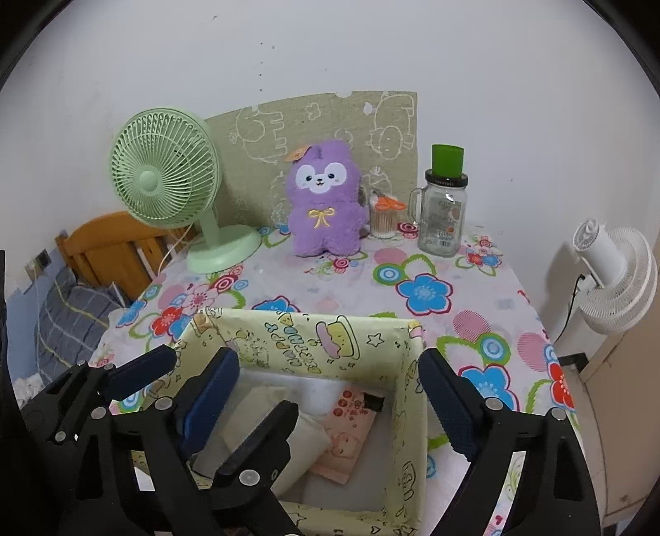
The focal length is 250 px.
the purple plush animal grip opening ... 120 millimetres
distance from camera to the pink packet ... 197 millimetres
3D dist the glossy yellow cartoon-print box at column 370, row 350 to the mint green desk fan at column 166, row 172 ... 362 millimetres
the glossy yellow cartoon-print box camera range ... 202 millimetres
